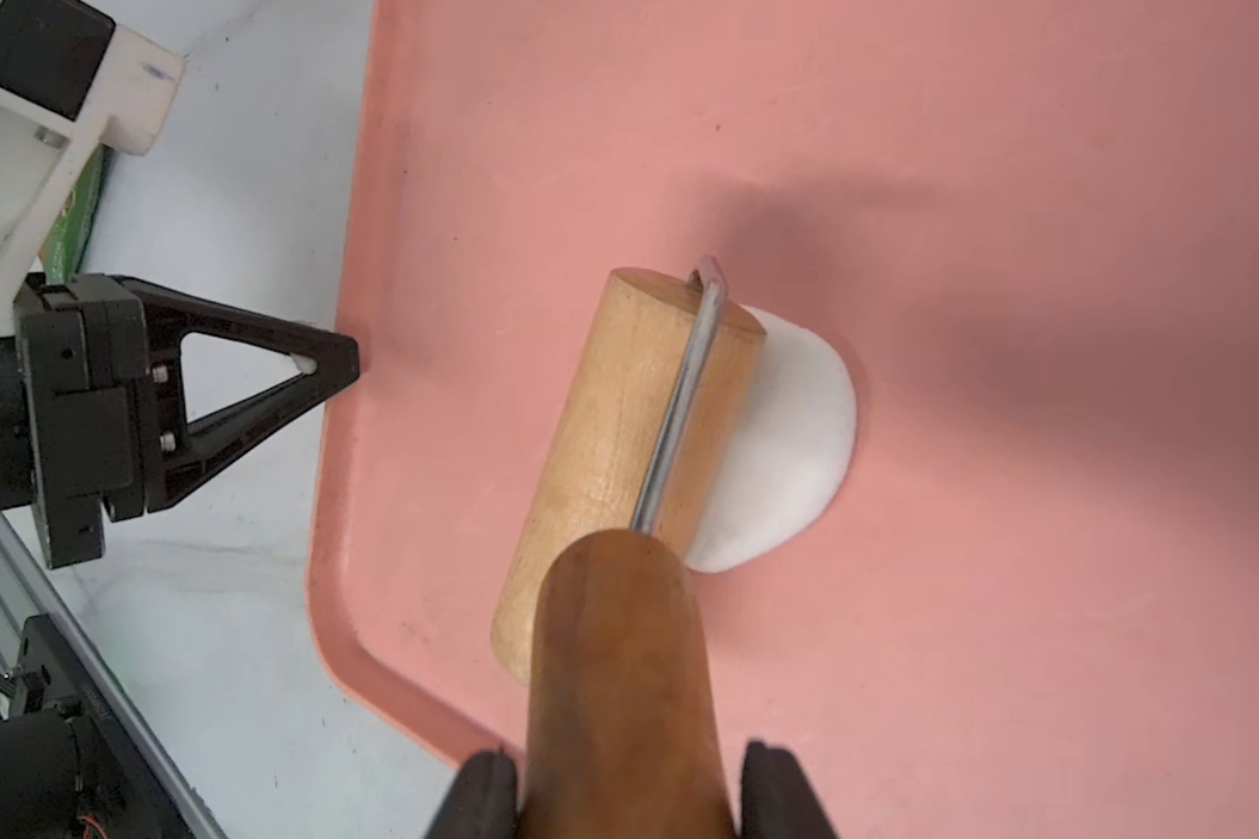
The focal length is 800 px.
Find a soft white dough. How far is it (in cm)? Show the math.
Position in the image: (796, 429)
Endpoints: (757, 556), (811, 332)
Size in pixels = sqrt((811 - 757)^2 + (556 - 332)^2) = 230 px
Real size ≈ 5.3 cm
Depth = focal length * real size / size in pixels = 800 * 5.3 / 230 = 18.4 cm
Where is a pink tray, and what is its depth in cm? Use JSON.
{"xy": [1202, 45], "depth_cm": 15.5}
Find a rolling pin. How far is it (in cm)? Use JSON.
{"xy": [621, 393], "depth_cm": 17.1}
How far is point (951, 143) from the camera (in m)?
0.18
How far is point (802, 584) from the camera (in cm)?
19.6
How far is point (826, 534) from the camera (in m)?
0.19
